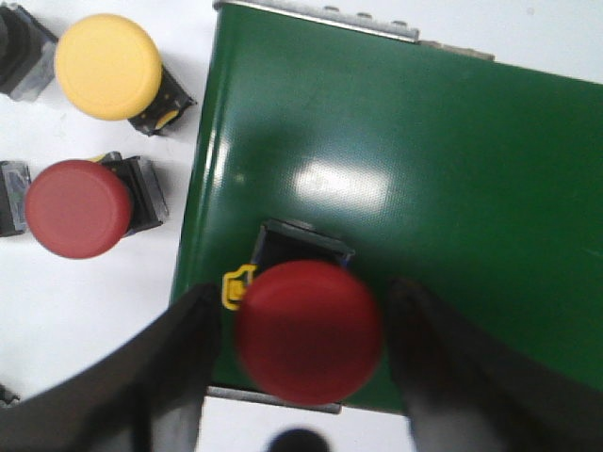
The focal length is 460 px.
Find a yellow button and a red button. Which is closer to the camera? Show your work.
Yellow button: at (107, 60), depth ≈ 17.1 cm
Red button: at (308, 319), depth ≈ 12.9 cm
Compare the depths: 12.9 < 17.1
Closer: red button
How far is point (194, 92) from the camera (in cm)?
24.4
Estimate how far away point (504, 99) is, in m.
0.188
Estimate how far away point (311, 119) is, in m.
0.184
